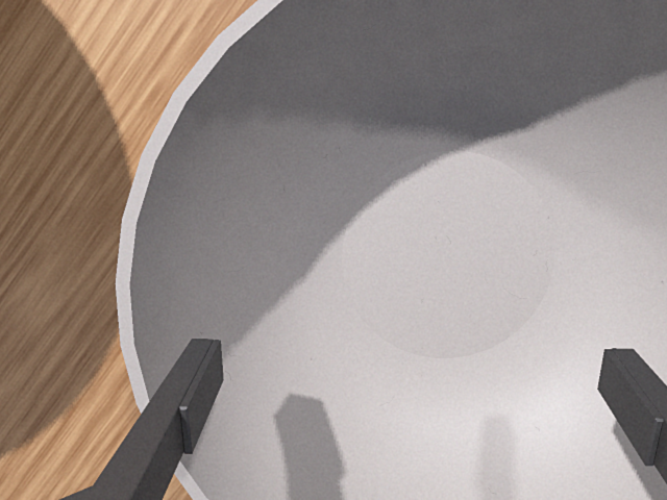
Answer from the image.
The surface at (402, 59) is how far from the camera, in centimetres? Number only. 15.5
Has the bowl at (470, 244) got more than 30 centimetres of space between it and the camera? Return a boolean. false
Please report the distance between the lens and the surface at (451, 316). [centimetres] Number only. 18.6
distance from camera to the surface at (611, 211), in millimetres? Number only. 173
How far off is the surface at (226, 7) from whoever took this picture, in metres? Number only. 0.170
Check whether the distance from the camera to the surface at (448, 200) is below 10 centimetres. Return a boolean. false
